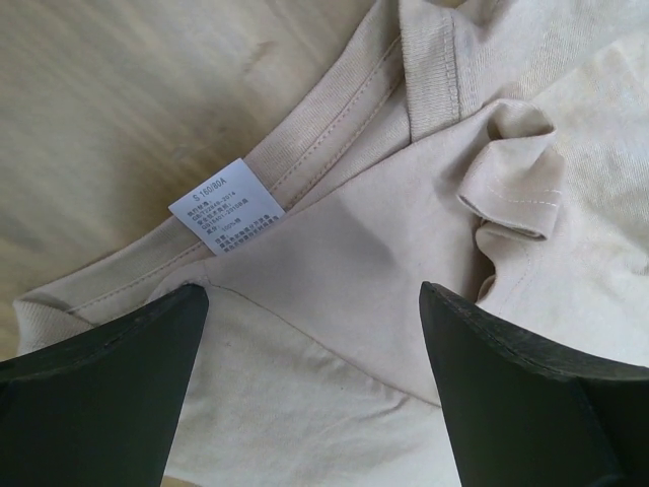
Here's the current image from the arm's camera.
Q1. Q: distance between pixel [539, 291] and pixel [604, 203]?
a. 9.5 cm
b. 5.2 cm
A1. b

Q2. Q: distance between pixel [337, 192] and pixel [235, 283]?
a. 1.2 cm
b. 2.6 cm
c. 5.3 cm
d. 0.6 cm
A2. c

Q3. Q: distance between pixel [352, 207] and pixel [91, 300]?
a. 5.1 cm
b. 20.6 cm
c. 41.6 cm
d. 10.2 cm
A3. d

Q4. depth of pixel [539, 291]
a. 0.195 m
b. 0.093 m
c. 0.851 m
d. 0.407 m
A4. a

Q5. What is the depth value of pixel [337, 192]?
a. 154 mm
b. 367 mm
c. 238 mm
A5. a

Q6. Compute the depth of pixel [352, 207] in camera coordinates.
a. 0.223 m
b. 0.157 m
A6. b

